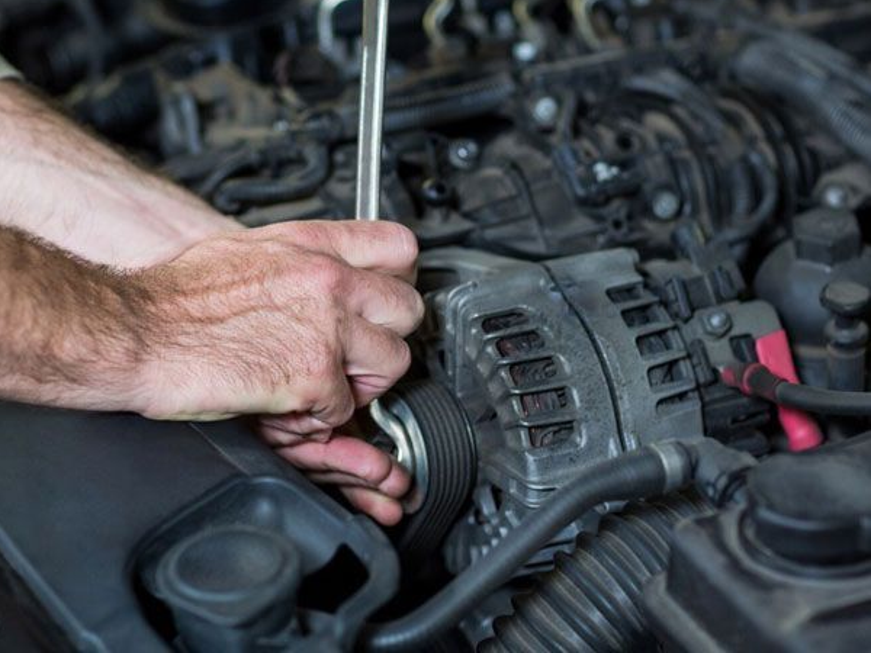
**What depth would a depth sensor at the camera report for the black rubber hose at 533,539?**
84.0 centimetres.

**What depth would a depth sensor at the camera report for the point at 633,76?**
118.1 centimetres.

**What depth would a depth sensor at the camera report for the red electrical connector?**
96.0 centimetres.

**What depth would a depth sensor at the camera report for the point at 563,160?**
108.9 centimetres.

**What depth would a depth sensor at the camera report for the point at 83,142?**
111.2 centimetres.

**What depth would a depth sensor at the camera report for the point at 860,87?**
113.8 centimetres.

